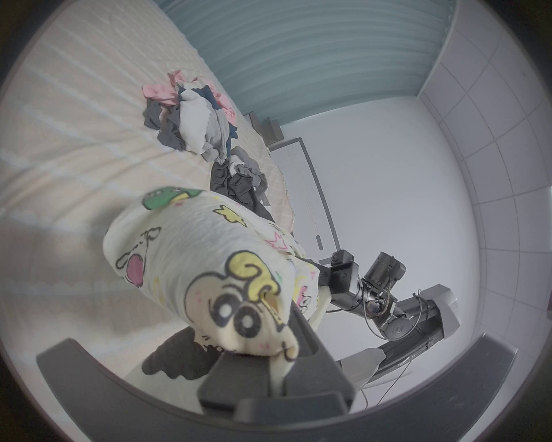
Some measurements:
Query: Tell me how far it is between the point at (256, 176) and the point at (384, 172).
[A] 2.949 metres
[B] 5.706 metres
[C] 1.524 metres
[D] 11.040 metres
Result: [C]
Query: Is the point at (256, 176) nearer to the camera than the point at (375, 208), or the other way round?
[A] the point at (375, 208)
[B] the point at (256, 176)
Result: [B]
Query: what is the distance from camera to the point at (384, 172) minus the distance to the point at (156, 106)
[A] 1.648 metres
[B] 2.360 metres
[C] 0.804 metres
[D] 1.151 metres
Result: [D]
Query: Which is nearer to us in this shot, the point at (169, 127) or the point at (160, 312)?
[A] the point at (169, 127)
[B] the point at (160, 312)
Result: [B]
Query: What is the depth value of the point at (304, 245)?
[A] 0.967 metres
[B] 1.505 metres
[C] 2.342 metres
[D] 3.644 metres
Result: [B]
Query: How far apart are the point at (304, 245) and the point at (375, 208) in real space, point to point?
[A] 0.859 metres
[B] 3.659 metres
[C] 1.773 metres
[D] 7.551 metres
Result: [A]
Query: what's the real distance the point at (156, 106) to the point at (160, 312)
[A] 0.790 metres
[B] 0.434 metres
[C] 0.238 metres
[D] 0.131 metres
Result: [B]
